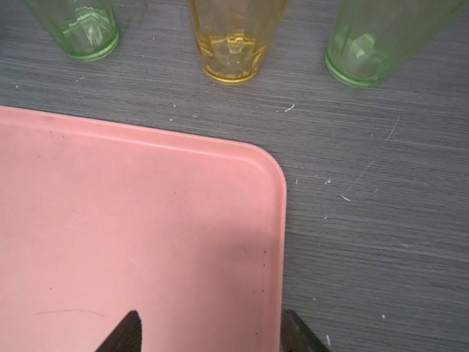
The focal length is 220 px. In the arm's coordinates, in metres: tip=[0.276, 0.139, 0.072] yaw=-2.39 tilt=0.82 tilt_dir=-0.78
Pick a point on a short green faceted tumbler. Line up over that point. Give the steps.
Short green faceted tumbler: at (385, 25)
Spot straight below the gripper: (215, 305)
Offset right in the image: about 0.124 m
Offset up in the image: about 0.173 m
Image right, in the arm's axes = (cos(yaw), sin(yaw)) = (cos(-2.39), sin(-2.39)) = (-0.731, -0.683)
Image up, in the arm's axes = (-sin(yaw), cos(yaw)) = (0.683, -0.731)
Move = offset right * image right + offset up * image up = 0.124 * (-0.731, -0.683) + 0.173 * (0.683, -0.731) = (0.028, -0.211) m
Goal = tip + move = (0.276, 0.139) + (0.028, -0.211) = (0.304, -0.072) m
Distance to move = sqrt(0.028^2 + (-0.211)^2) = 0.213 m
Lined up already (within 0.02 m)? 0.213 >= 0.02, so no
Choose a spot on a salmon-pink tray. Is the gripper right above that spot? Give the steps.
Salmon-pink tray: at (78, 220)
Spot straight below the gripper: (215, 305)
Offset right in the image: about -0.104 m
Offset up in the image: about 0.056 m
Image right, in the arm's axes = (cos(yaw), sin(yaw)) = (cos(-2.39), sin(-2.39)) = (-0.731, -0.683)
Image up, in the arm's axes = (-sin(yaw), cos(yaw)) = (0.683, -0.731)
Move = offset right * image right + offset up * image up = -0.104 * (-0.731, -0.683) + 0.056 * (0.683, -0.731) = (0.114, 0.030) m
Goal = tip + move = (0.276, 0.139) + (0.114, 0.030) = (0.390, 0.169) m
Distance to move = sqrt(0.114^2 + 0.030^2) = 0.118 m
Lined up (within 0.02 m)? 0.118 >= 0.02, so no
